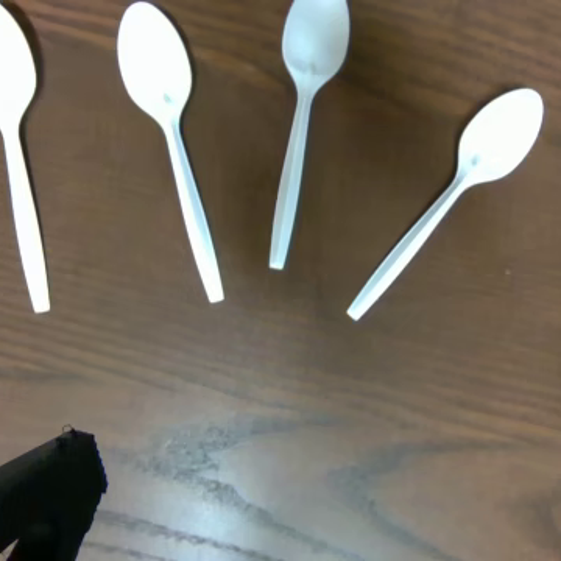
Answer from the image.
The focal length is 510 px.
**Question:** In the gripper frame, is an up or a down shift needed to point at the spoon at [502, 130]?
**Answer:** up

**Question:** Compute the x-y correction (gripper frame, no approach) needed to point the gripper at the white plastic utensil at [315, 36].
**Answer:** 0.009 metres to the left, 0.071 metres up

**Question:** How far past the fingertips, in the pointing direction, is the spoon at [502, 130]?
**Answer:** 0.236 metres

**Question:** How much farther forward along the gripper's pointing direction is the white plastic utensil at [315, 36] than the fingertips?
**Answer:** 0.252 metres

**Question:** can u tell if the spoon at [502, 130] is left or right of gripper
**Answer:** right

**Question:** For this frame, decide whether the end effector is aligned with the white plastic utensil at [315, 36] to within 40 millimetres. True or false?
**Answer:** false

